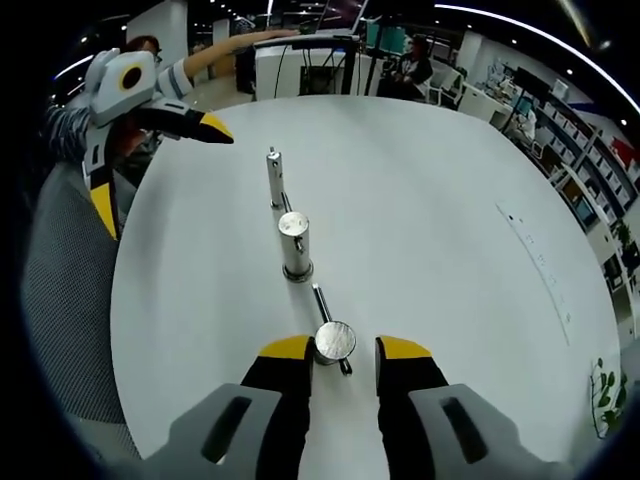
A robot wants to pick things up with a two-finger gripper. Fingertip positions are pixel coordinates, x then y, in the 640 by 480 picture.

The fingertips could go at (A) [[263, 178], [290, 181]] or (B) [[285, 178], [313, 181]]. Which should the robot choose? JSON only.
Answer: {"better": "A", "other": "finger_hits_object"}

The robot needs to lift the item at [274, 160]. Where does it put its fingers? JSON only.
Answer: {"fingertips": [[258, 184], [295, 179]]}

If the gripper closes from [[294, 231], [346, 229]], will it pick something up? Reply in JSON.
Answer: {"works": false, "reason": "finger_hits_object"}

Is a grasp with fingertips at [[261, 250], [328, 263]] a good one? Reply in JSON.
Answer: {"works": true}

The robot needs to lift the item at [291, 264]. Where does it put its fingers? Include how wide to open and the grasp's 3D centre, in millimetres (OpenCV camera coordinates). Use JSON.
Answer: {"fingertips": [[268, 250], [323, 246]], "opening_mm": 41, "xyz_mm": [-27, 3, 154]}

